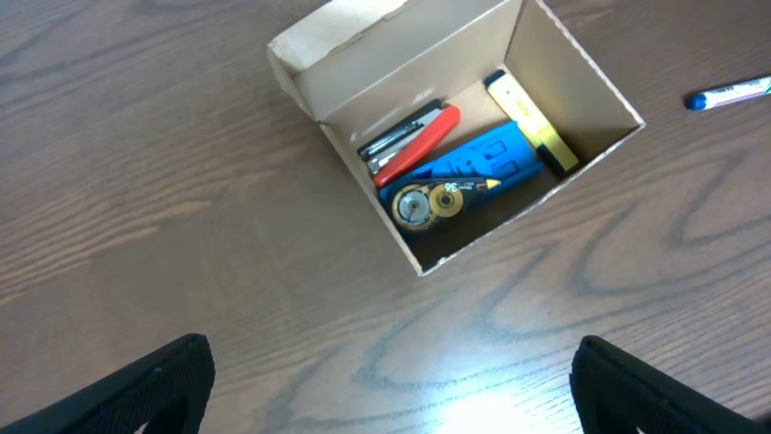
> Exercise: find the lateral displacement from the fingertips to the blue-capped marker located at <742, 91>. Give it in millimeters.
right 322
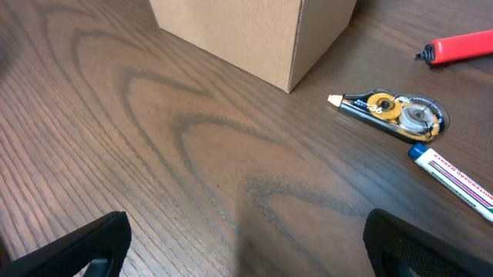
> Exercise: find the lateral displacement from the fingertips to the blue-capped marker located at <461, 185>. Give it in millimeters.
right 157
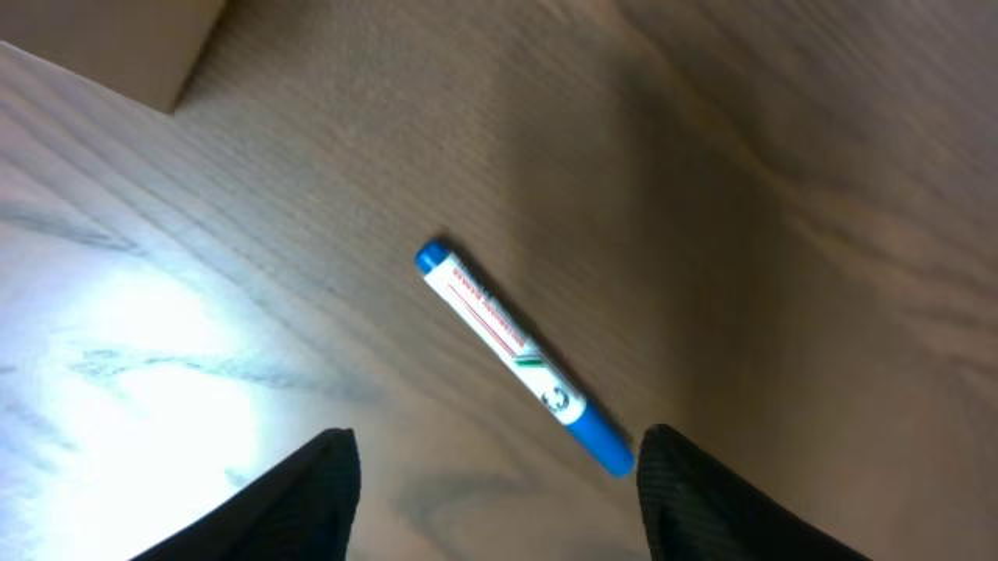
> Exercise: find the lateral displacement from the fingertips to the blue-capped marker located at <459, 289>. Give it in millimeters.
left 15
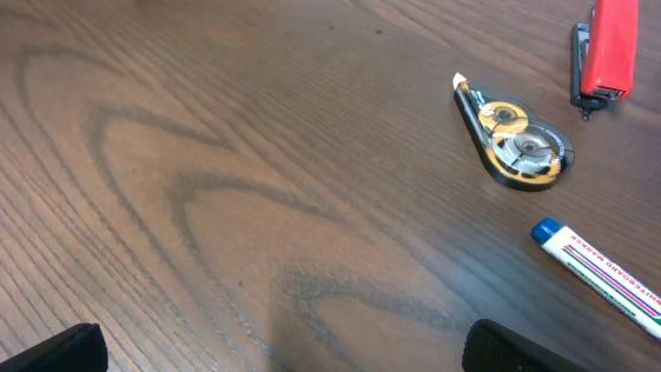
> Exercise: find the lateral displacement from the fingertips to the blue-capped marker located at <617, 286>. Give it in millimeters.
right 159
